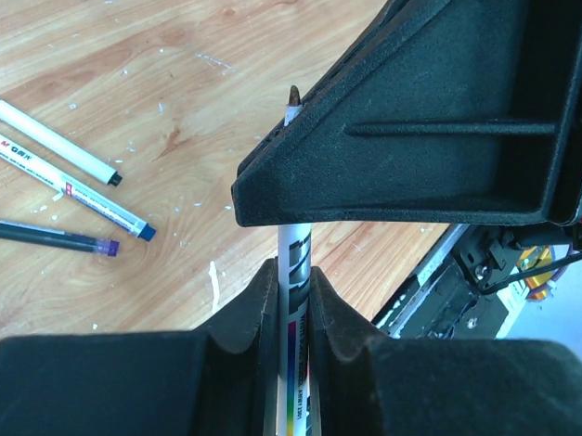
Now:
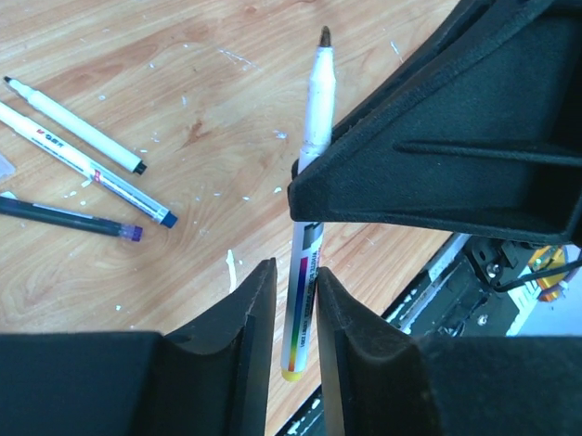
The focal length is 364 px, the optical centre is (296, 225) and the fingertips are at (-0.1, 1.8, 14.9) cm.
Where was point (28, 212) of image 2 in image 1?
out of view
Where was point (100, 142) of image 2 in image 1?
[72, 153]
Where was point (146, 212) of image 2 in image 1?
[122, 226]
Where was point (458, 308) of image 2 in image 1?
[447, 312]
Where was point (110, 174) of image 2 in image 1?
[83, 187]
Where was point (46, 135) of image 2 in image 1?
[12, 148]
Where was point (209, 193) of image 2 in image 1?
[189, 203]
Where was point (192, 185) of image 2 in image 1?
[171, 195]
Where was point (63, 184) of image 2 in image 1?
[32, 198]
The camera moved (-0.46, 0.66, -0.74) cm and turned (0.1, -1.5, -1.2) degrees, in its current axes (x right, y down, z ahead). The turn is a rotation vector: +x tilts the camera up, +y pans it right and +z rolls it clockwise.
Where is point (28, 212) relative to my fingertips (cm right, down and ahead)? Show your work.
In image 1: out of view, so can't triangulate
Depth by eye: about 19.6 cm
Right of the camera: about -14.7 cm
Down from the camera: about -0.7 cm
Offset = (right, down, depth) - fingertips = (-14.7, -0.7, 19.6) - (-0.1, 1.8, 14.9) = (-14.6, -2.5, 4.7) cm
Would closing now pinch that exact spot? no
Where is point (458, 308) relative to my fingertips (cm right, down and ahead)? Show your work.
In image 1: (447, 312)
Lens distortion: small
With the camera's turn undone = (447, 312) rotated by (-0.1, 1.5, 1.2) degrees = (456, 317)
Shift in y = 317 - 308 = 9 px, too small to triangulate
Depth by eye: about 34.9 cm
Right of the camera: about 15.7 cm
Down from the camera: about 8.1 cm
Offset = (right, down, depth) - fingertips = (15.7, 8.1, 34.9) - (-0.1, 1.8, 14.9) = (15.8, 6.3, 20.0) cm
Would closing now pinch that exact spot? no
